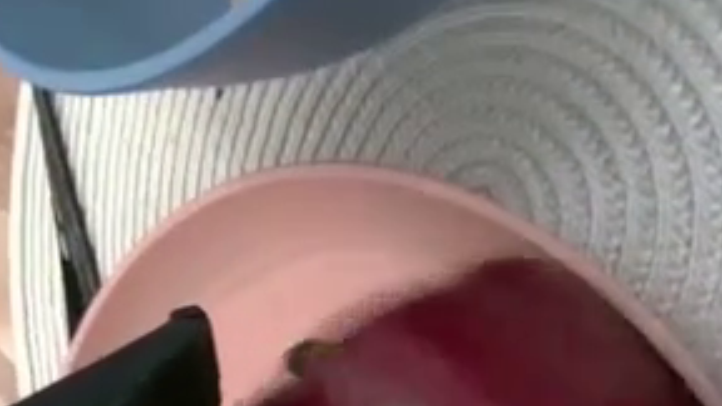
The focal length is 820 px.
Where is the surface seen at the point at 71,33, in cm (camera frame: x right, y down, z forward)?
(-5.6, -3.3, 16.2)

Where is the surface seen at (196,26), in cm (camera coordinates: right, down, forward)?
(-3.5, -3.8, 17.6)

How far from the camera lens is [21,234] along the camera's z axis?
0.928 ft

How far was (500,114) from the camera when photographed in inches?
6.29

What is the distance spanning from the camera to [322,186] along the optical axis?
0.164 metres

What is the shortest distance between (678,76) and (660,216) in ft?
0.080

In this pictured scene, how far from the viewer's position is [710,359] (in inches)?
5.16

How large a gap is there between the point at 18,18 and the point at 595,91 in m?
0.111

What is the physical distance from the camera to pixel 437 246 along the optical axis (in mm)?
153

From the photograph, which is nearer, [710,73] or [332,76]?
[710,73]

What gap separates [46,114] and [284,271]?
0.133 metres

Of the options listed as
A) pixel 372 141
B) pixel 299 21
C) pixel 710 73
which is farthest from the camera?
pixel 372 141

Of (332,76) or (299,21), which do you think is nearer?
(299,21)

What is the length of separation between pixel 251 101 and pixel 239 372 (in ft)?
0.222

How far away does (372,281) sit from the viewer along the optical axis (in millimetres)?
167

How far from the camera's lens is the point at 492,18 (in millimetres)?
161

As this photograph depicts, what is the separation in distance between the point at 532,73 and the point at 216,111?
9.5cm

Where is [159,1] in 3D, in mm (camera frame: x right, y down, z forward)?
(-43, -44, 179)

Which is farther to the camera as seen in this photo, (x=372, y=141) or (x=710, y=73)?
(x=372, y=141)

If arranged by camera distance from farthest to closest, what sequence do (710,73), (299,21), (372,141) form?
(372,141), (710,73), (299,21)

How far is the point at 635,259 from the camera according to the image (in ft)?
0.461

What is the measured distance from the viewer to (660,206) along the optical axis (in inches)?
5.44

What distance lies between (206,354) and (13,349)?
21.3cm
